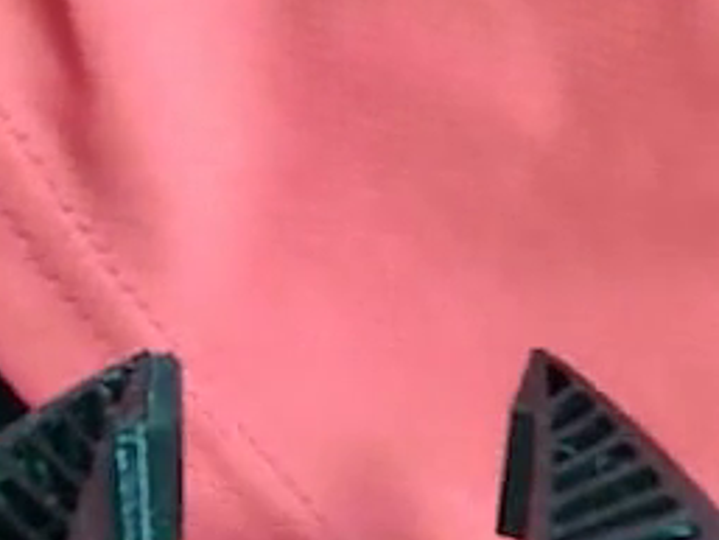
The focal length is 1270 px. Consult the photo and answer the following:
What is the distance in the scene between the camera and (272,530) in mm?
172

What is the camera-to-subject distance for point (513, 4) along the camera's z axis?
0.17m

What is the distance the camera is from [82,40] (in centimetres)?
15.5

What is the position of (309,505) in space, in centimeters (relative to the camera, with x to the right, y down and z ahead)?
(-0.7, 3.1, 17.2)

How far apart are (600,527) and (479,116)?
0.08 m

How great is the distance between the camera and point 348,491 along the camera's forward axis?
0.565 feet

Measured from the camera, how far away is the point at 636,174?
172 millimetres

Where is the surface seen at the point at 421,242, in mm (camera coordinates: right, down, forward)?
(8, -4, 171)

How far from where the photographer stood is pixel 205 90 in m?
0.16

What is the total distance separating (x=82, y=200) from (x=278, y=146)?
0.088 feet

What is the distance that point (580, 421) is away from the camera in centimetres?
11.7

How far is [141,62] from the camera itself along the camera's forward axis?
6.16 inches

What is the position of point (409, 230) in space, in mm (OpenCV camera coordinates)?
(7, -5, 171)

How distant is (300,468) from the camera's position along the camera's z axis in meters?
0.17
